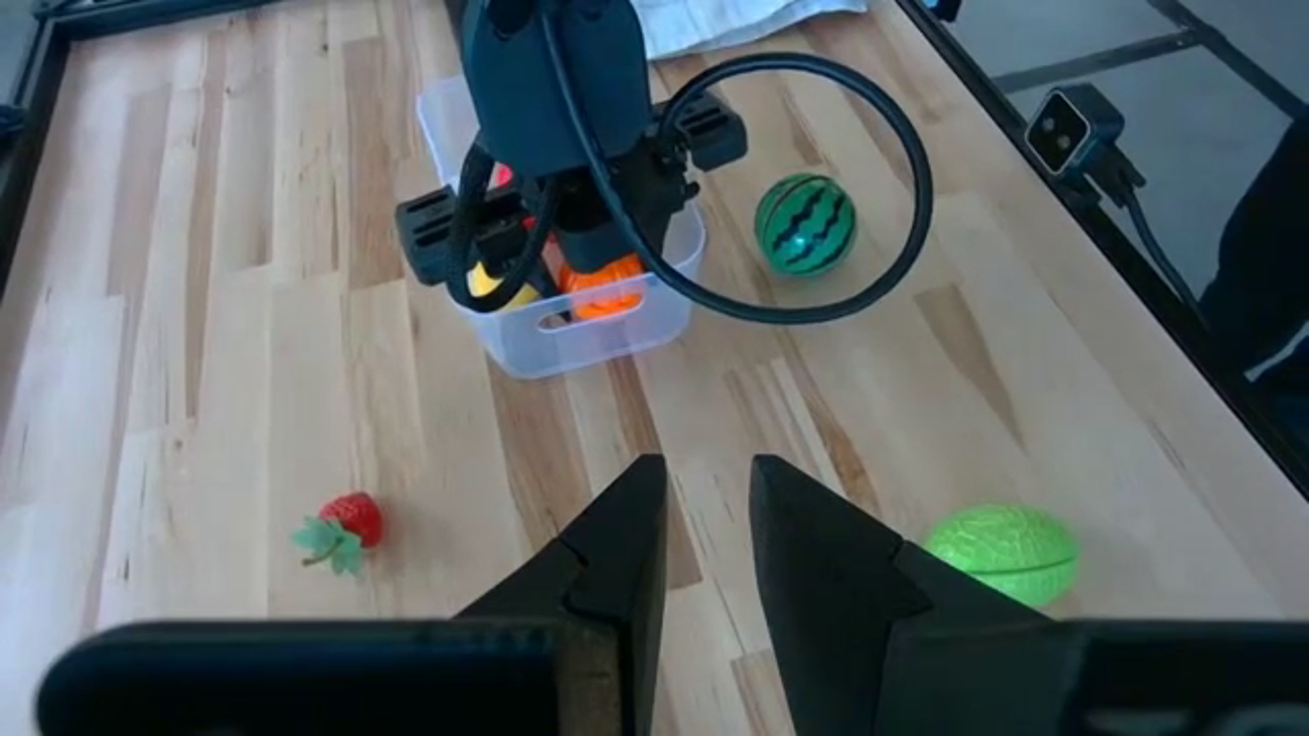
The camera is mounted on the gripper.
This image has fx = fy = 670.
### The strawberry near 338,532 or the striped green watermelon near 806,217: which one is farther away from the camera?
the striped green watermelon

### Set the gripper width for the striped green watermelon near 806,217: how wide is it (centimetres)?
approximately 6.0 centimetres

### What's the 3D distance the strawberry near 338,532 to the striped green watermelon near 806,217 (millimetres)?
approximately 310 millimetres

